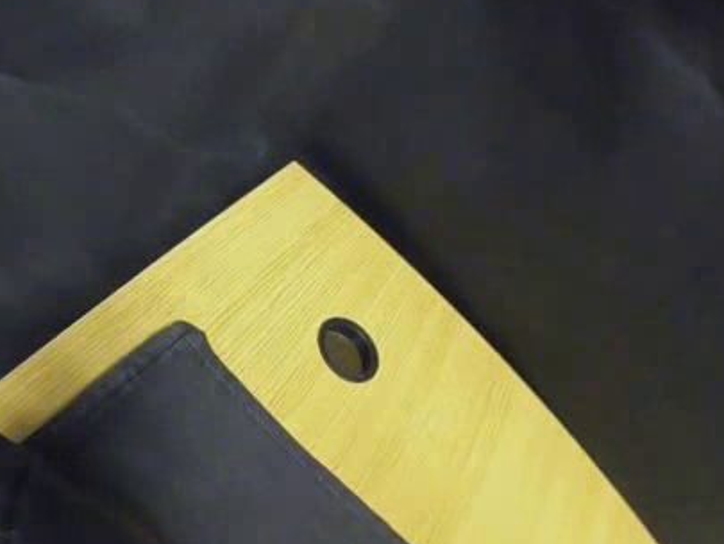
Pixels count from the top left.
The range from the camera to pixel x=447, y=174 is 45.8 centimetres.
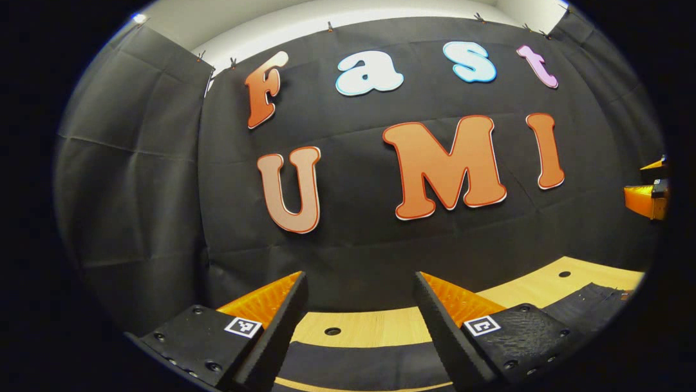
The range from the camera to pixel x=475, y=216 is 54.7 centimetres.
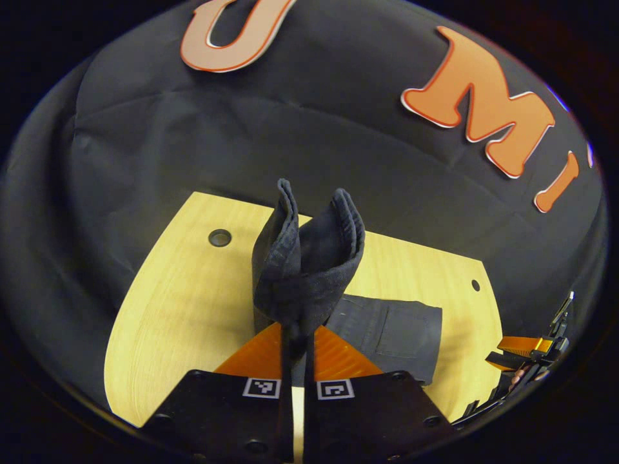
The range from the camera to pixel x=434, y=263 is 58.7 centimetres.
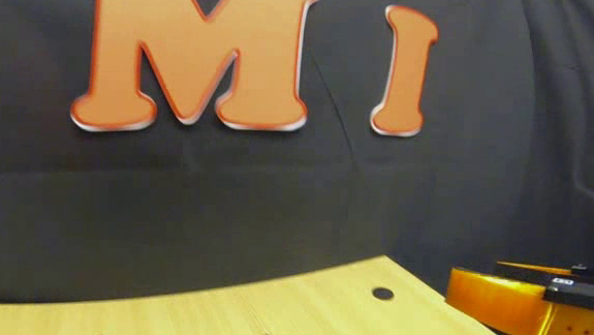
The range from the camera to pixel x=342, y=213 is 53.4 centimetres.
